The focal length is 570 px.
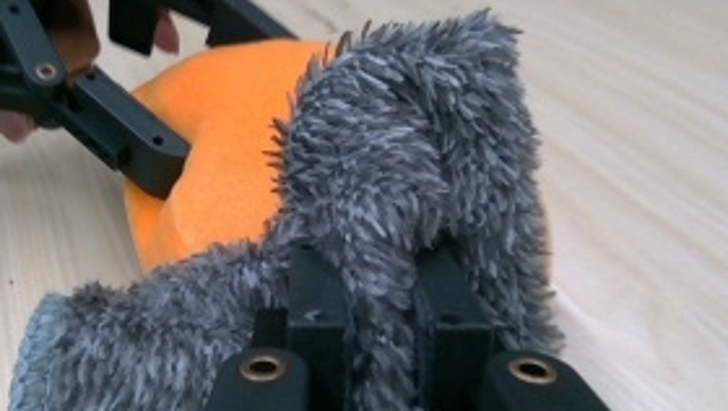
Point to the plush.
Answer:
(227,146)

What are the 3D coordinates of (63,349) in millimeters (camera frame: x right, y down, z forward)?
(-44, 21, 78)

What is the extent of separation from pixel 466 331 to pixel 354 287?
0.69 inches

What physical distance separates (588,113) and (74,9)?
0.246 metres

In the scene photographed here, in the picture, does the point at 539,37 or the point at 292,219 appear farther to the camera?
the point at 539,37

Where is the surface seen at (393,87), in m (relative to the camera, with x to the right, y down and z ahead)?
(0.004, -0.019, 0.091)

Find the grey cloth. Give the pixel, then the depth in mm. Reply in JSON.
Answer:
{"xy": [409, 170], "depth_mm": 88}

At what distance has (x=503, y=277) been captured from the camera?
0.093 metres

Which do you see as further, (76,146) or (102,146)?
(76,146)

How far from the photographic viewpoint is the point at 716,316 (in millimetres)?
210

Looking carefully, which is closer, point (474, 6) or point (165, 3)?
point (165, 3)

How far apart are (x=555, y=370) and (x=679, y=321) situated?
0.545ft

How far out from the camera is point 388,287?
82 millimetres

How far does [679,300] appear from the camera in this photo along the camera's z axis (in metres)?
0.216

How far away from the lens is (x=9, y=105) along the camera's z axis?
0.495 ft

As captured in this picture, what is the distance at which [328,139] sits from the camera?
0.090 m

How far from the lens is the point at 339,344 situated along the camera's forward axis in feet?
0.236

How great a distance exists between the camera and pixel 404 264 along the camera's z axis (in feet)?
0.278

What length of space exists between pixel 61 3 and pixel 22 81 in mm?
71
